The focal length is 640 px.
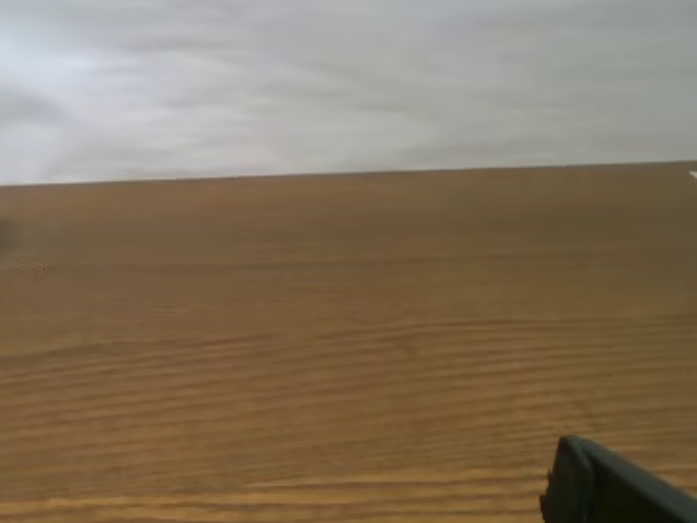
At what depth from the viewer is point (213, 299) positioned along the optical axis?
43.7cm

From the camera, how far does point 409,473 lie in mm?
323

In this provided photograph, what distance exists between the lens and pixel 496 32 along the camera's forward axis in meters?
0.61

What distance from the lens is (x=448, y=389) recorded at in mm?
383

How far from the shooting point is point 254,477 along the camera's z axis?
308mm

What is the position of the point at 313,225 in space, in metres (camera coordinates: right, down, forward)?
(-0.032, -0.030, 0.547)

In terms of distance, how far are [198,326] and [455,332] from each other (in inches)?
6.63

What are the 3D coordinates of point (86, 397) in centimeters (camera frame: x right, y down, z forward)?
(-14.7, 7.7, 33.9)

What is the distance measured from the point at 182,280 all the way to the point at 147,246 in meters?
0.06

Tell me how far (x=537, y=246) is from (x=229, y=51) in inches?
12.21

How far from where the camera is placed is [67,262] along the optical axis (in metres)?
0.46

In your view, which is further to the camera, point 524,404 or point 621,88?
point 621,88

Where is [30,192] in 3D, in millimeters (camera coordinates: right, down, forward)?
(-297, -66, 558)

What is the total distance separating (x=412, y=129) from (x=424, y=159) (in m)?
0.04

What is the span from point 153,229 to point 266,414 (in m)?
0.23

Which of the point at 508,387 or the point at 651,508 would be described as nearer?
the point at 651,508

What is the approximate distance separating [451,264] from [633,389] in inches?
6.18

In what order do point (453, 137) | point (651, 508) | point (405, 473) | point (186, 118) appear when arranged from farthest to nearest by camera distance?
point (453, 137) > point (186, 118) > point (405, 473) > point (651, 508)

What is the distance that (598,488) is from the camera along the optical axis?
0.09m

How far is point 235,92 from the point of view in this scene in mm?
582

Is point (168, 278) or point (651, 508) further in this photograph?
point (168, 278)

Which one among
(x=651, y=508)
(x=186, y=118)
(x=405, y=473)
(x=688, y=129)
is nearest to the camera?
(x=651, y=508)

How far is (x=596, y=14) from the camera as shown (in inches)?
24.74
